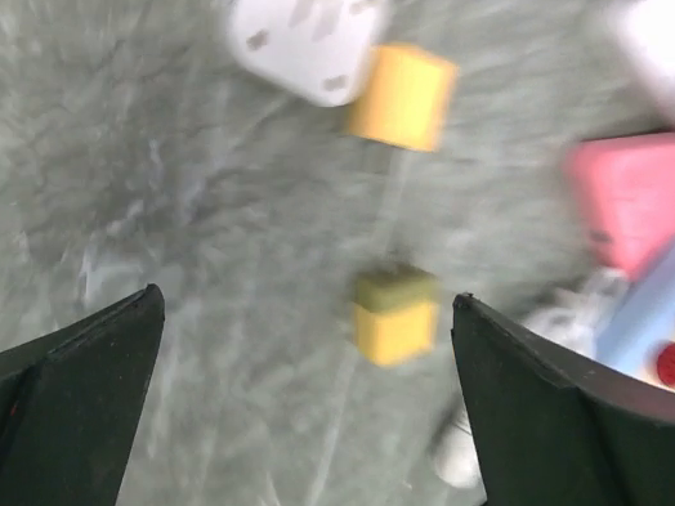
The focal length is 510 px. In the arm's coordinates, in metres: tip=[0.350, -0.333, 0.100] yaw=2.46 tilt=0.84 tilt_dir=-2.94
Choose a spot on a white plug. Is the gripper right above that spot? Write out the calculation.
White plug: pixel (307, 18)
Spot straight below the gripper: (197, 239)
Offset right in the picture ≈ 0.043 m
Offset up in the picture ≈ 0.090 m
Picture right, in the arm's axes = (cos(yaw), sin(yaw)) = (cos(2.46), sin(2.46)) = (-0.777, 0.630)
Picture up, in the arm's axes = (-sin(yaw), cos(yaw)) = (-0.630, -0.777)
Move = offset right * picture right + offset up * picture up = 0.043 * (-0.777, 0.630) + 0.090 * (-0.630, -0.777) = (-0.090, -0.043) m
New position = tip + move = (0.350, -0.333) + (-0.090, -0.043) = (0.260, -0.376) m
Length of the move = sqrt((-0.090)^2 + (-0.043)^2) = 0.100 m
Lined up (within 0.02 m)? 0.100 >= 0.02, so no
